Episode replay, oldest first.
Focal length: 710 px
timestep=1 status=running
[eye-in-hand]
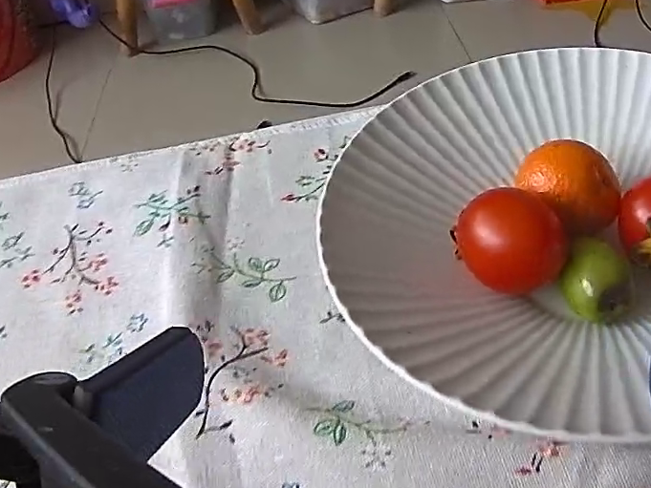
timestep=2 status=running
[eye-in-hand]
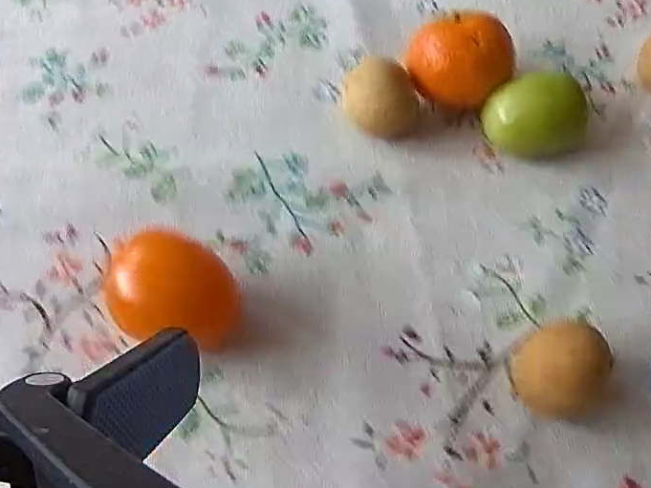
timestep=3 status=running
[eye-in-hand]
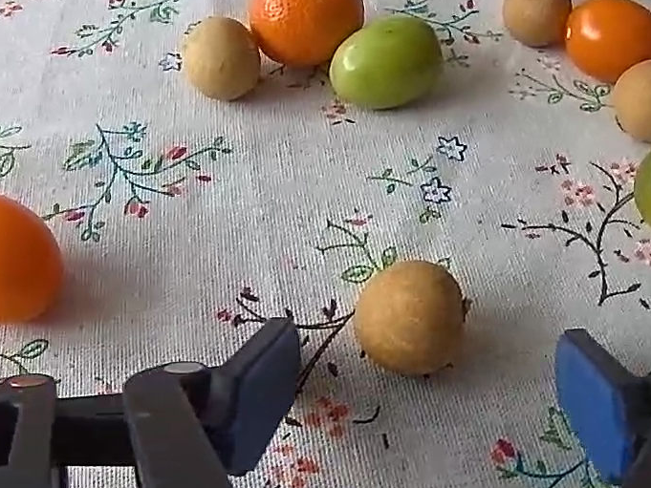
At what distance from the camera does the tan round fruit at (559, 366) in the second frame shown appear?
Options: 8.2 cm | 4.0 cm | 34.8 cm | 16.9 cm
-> 16.9 cm
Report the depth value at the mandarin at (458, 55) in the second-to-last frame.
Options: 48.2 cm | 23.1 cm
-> 23.1 cm
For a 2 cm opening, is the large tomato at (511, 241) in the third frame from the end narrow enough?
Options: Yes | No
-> No
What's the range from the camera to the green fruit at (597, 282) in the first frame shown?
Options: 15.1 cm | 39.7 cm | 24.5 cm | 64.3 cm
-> 24.5 cm
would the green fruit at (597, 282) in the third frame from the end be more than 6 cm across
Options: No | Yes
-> No
